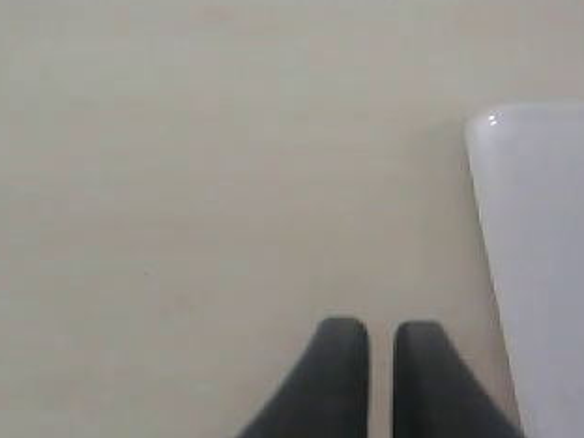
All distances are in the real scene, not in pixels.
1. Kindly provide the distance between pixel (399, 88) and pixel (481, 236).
Approx. 0.137 meters.
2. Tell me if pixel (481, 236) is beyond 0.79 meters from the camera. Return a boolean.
False
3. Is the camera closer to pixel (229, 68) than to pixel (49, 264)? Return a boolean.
False
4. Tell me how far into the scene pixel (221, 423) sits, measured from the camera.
Approx. 0.339 meters.
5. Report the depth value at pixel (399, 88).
Approx. 0.521 meters.
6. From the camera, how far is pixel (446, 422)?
Approx. 0.089 meters.
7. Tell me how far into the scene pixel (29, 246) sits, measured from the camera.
Approx. 0.423 meters.
